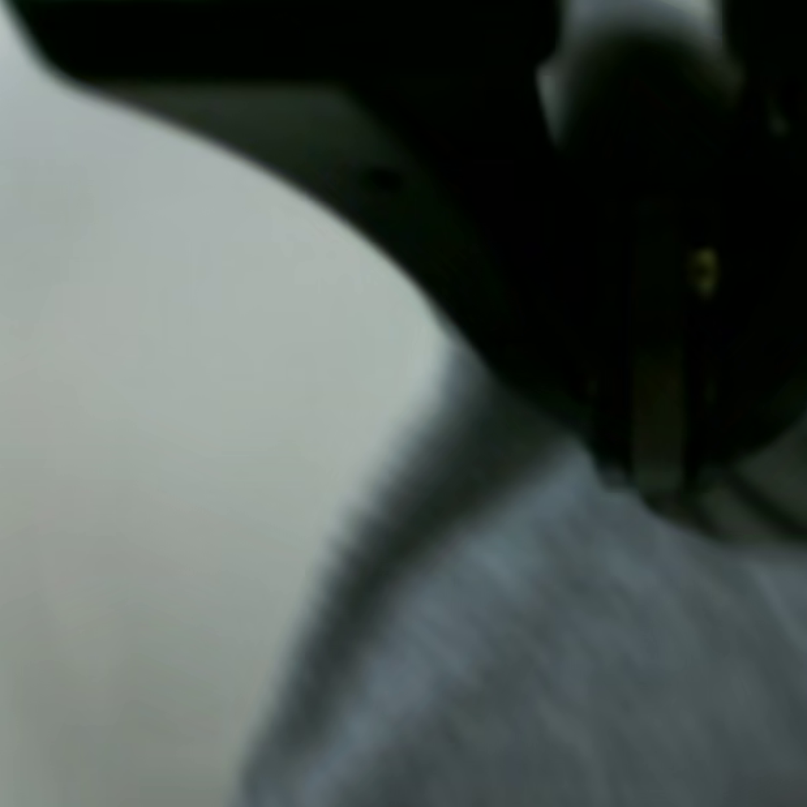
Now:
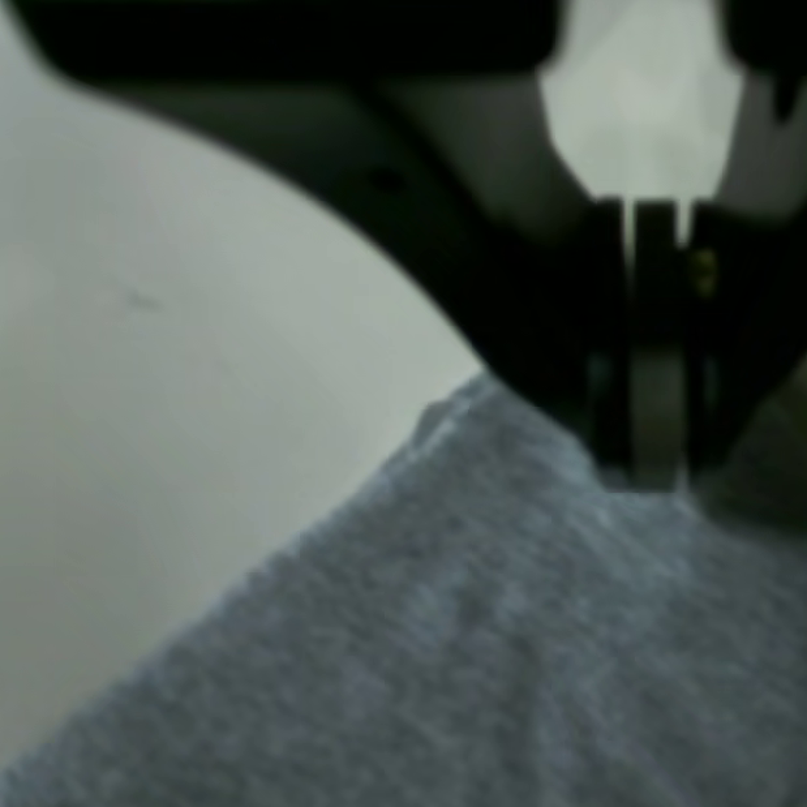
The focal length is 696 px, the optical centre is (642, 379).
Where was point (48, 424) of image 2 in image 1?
[357, 401]
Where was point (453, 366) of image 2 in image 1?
hidden
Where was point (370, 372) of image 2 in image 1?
hidden
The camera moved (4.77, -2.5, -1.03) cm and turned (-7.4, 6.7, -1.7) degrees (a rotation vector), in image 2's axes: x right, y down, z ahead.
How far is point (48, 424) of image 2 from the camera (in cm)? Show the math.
Same point in image 1: (357, 401)
Lens distortion: too large to triangulate
Depth by eye ≈ 14.8 cm
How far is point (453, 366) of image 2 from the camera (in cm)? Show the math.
Same point in image 1: hidden, so can't triangulate
Depth by eye ≈ 17.1 cm
